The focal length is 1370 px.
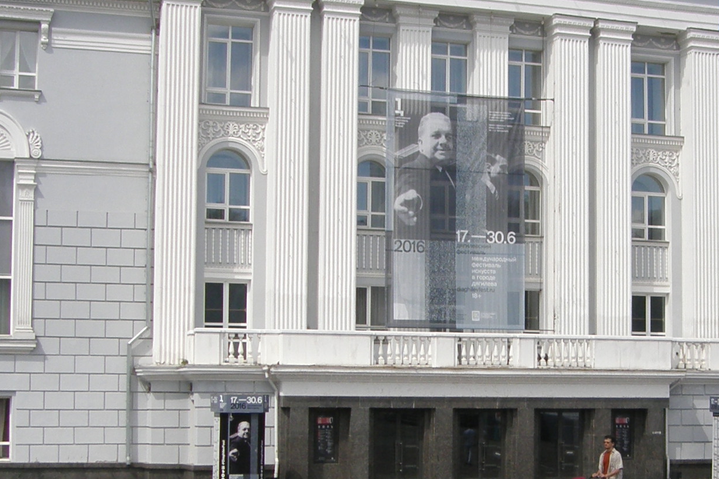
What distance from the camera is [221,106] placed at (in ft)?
127

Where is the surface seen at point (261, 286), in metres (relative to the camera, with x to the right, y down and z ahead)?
(-2.66, 1.31, 38.13)

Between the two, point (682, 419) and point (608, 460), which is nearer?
point (608, 460)

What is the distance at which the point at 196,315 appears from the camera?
124 feet

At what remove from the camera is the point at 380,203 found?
39.9 metres

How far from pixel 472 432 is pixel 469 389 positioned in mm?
1263

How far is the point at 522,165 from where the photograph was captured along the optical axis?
39.6m

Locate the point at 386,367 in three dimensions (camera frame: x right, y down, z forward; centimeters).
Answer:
(71, 342, 3643)

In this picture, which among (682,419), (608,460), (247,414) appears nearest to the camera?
(608,460)

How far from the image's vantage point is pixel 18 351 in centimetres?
3736

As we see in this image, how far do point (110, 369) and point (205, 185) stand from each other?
5618mm

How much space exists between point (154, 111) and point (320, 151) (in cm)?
460

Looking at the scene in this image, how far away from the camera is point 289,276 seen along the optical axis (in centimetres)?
3752

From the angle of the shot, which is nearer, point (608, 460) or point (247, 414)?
point (608, 460)

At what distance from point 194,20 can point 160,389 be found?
995cm

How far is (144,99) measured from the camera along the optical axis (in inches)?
1526

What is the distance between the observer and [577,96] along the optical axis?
40.2 meters

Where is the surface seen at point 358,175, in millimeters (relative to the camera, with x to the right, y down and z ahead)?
(7, -1824, 39590)

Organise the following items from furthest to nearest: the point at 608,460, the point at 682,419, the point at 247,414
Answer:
the point at 682,419
the point at 247,414
the point at 608,460

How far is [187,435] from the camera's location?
121 ft

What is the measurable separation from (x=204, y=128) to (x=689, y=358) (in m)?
15.4

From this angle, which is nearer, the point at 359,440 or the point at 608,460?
the point at 608,460

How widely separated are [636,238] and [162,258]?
1414 cm
